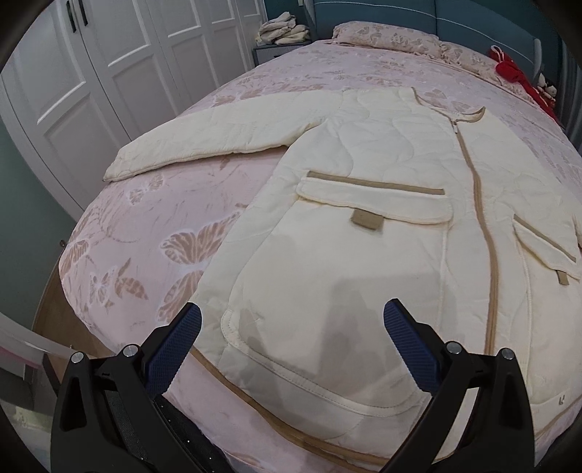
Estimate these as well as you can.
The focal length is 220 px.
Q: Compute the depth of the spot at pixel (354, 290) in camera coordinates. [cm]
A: Its depth is about 15.2 centimetres.
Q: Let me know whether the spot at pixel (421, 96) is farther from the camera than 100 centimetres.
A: No.
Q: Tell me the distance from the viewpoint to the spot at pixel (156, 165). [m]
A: The depth is 0.322 metres.
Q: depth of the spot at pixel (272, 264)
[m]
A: Looks like 0.173 metres.
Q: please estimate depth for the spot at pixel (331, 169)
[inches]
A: About 9.5 inches.
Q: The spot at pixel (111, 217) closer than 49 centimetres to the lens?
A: Yes.
